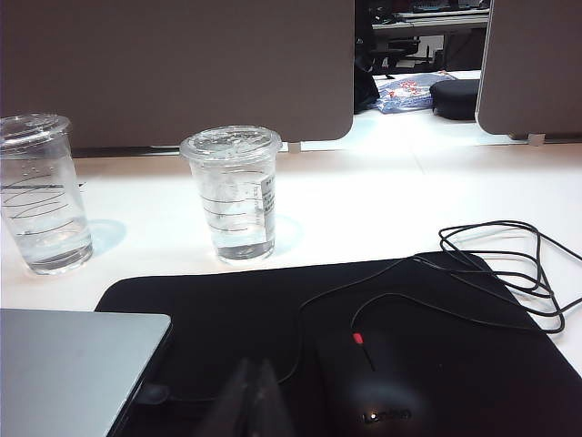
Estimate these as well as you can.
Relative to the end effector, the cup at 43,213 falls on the left.
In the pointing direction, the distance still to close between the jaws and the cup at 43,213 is 27.4 centimeters.
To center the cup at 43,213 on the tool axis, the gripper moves 23.9 centimeters to the left and 12.3 centimeters down.
